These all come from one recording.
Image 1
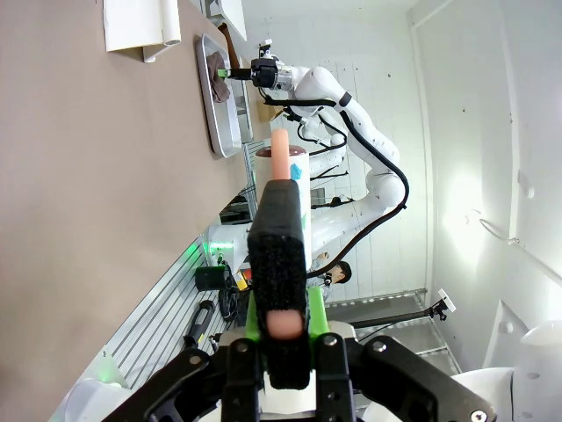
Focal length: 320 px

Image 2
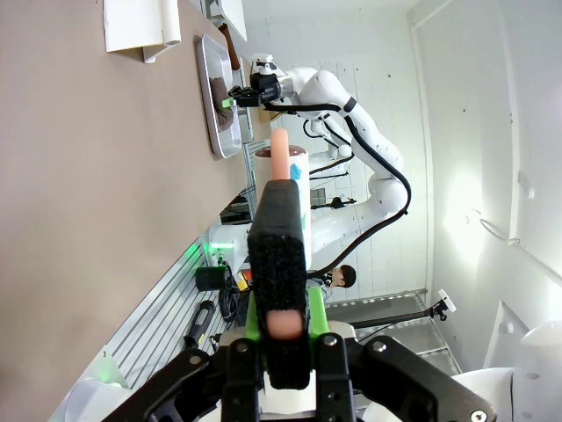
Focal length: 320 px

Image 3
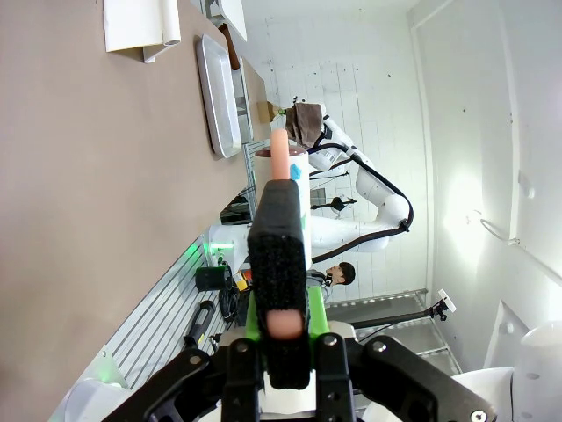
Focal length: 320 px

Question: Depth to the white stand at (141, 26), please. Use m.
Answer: 0.36

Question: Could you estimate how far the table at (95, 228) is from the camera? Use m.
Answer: 0.33

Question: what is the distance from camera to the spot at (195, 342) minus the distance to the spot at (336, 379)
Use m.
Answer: 0.74

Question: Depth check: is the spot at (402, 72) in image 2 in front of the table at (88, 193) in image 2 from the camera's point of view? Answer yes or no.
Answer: no

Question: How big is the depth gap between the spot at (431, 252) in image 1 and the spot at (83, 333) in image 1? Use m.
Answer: 3.81

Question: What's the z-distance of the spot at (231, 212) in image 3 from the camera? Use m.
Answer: 2.42

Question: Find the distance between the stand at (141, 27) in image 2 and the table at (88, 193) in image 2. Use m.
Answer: 0.25

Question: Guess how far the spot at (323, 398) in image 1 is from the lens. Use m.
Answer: 0.08

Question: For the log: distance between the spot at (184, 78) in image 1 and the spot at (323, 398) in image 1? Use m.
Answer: 0.73

